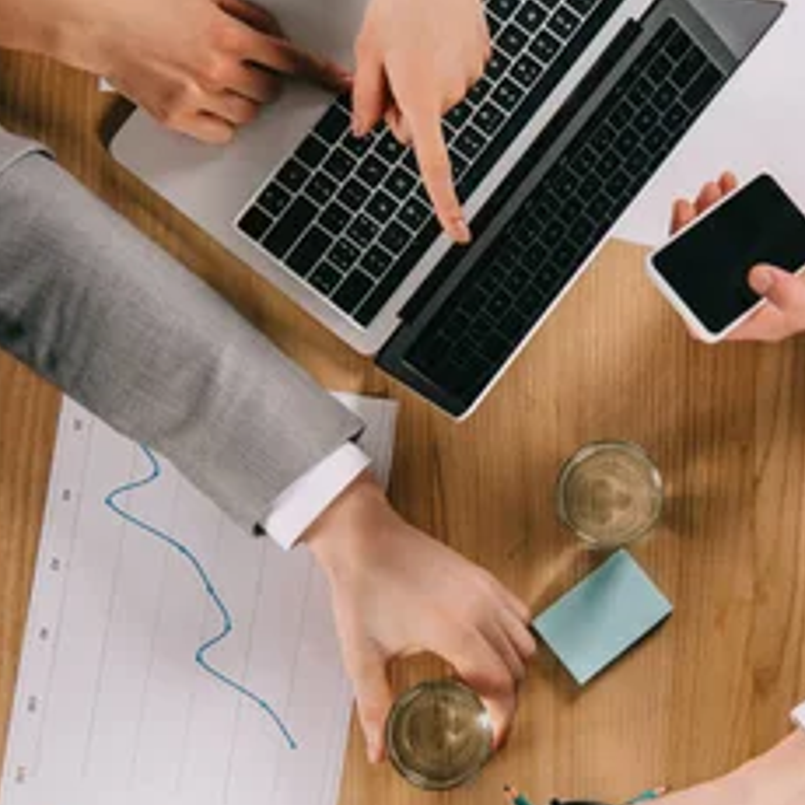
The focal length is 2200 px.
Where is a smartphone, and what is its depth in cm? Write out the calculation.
Pixel: (733, 257)
Opposite edges: (670, 302), (799, 208)
Size in the image = sqrt((799 - 670)^2 + (302 - 208)^2) = 160 px
Real size: about 9.6 cm
Depth = focal length * real size / size in the image = 2200 * 9.6 / 160 = 132.0 cm
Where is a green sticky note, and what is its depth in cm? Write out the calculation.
Pixel: (603, 617)
Opposite edges: (554, 652), (652, 582)
Size in the image = sqrt((652 - 554)^2 + (652 - 582)^2) = 120 px
Real size: about 7.4 cm
Depth = focal length * real size / size in the image = 2200 * 7.4 / 120 = 135.7 cm
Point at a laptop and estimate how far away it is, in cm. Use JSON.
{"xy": [505, 138], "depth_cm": 136.1}
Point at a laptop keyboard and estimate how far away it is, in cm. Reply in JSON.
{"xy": [379, 180], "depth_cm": 136.6}
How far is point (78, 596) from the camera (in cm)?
137.3
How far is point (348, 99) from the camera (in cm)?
136.9
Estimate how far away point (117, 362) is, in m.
1.340
